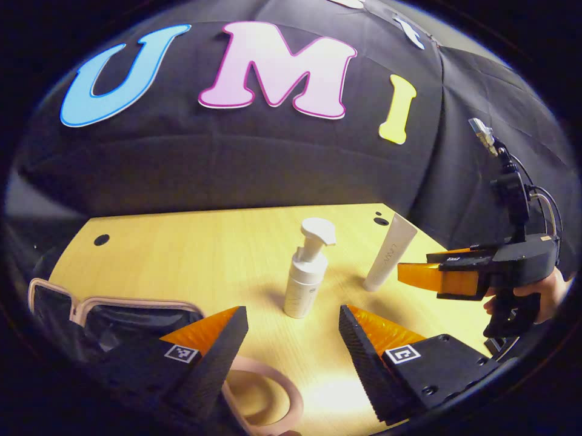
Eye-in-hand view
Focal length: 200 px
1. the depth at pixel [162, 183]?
It's about 41.1 centimeters away.
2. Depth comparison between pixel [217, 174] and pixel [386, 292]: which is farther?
I'd go with pixel [217, 174].
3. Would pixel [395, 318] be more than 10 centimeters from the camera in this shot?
yep
